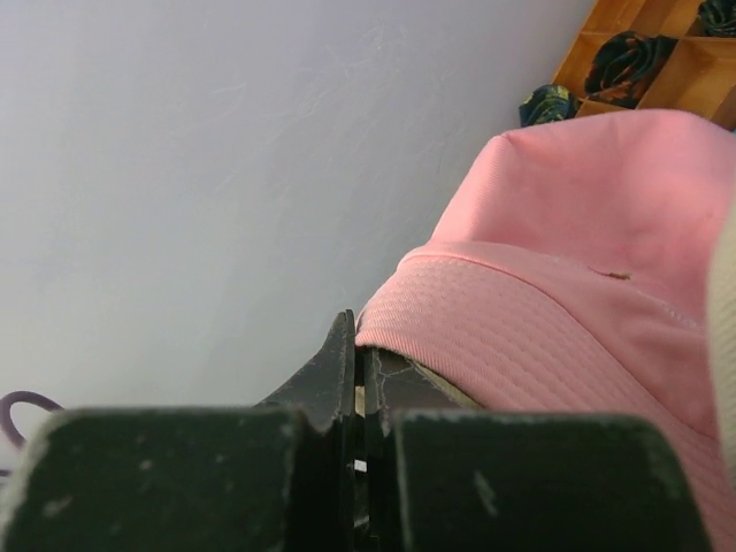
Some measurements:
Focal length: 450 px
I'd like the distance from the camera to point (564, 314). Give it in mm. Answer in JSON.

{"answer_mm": 159}

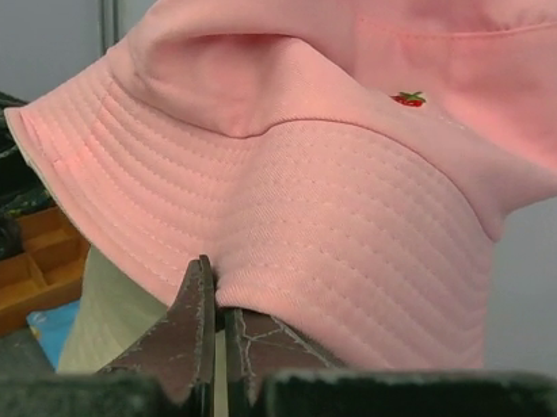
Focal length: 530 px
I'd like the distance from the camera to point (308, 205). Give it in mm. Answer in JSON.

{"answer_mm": 142}

